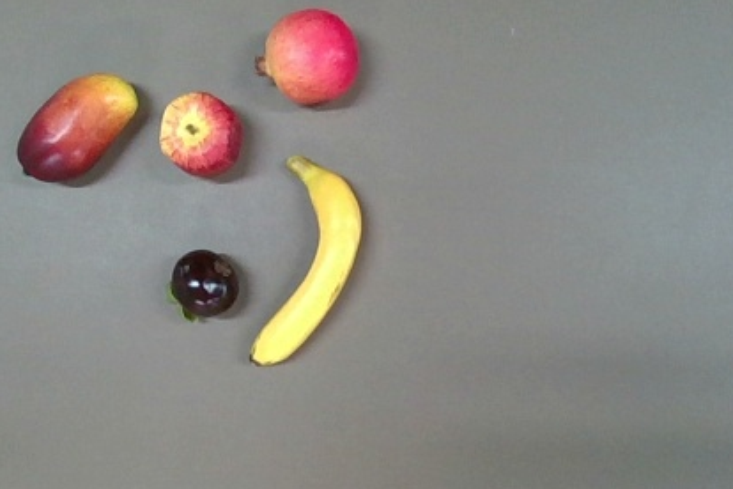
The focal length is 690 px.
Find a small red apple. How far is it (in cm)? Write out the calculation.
Position in the image: (200, 131)
Edge pixels: (200, 93), (200, 176)
Apparent size = 176 - 93 = 83 px
Real size ≈ 6.8 cm
Depth = focal length × real size / apparent size = 690 × 6.8 / 83 = 56.5 cm
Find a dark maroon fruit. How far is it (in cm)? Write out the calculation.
Position in the image: (204, 277)
Edge pixels: (170, 285), (238, 285)
Apparent size = 238 - 170 = 68 px
Real size ≈ 5.9 cm
Depth = focal length × real size / apparent size = 690 × 5.9 / 68 = 59.9 cm
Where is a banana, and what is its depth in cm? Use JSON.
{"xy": [301, 312], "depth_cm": 60.5}
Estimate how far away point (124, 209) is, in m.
0.65
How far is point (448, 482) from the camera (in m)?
0.64
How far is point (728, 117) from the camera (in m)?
0.59
